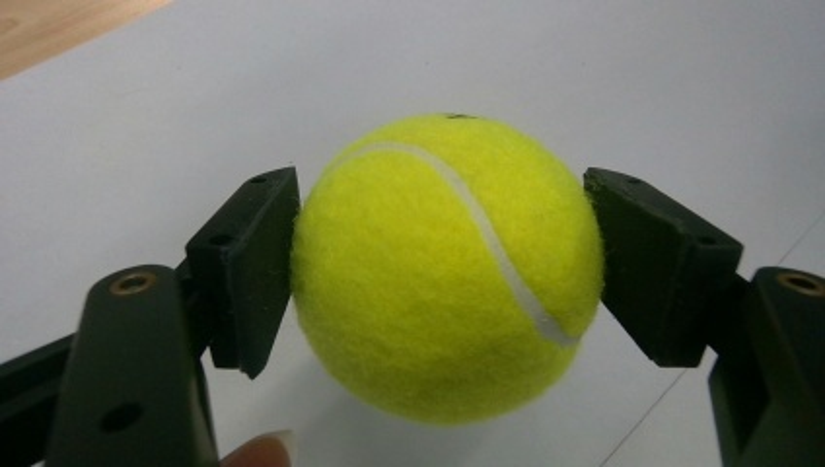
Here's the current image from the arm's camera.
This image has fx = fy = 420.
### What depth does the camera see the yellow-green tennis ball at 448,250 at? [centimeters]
Roughly 7.7 centimeters.

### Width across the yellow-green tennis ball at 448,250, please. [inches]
The yellow-green tennis ball at 448,250: about 2.6 inches.

